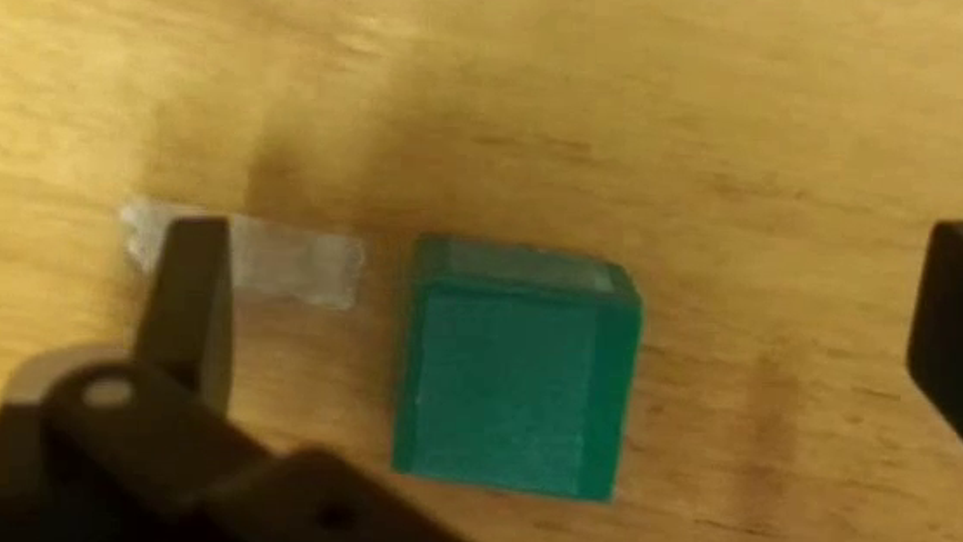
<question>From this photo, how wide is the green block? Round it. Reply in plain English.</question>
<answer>The physical width of the green block comes out to 3 centimetres.</answer>
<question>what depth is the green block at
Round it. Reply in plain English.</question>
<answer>The green block sits 19 centimetres from the camera.</answer>
